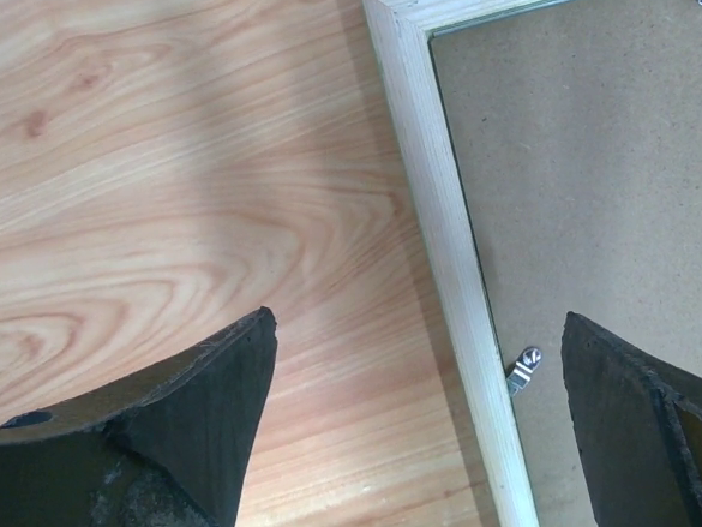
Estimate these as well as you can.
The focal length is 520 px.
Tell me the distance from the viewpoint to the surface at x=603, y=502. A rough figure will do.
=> Depth: 0.11 metres.
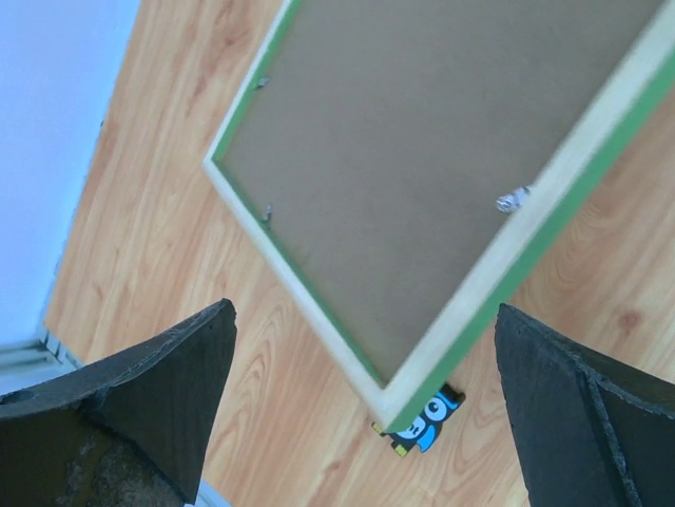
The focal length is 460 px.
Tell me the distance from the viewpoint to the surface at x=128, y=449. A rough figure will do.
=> Depth: 0.08 metres.
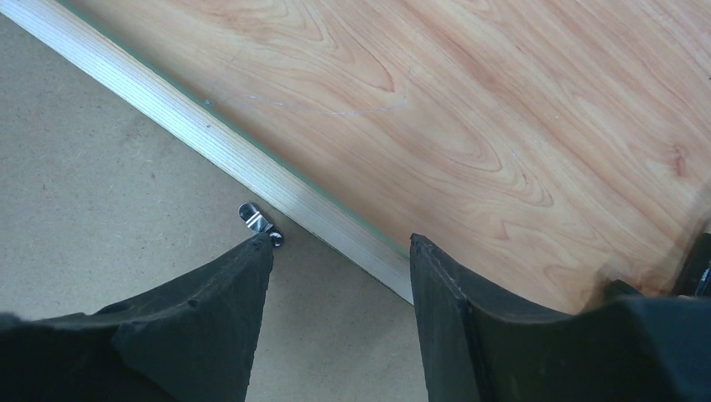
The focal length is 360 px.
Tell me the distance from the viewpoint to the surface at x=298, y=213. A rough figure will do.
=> Depth: 0.15 metres.
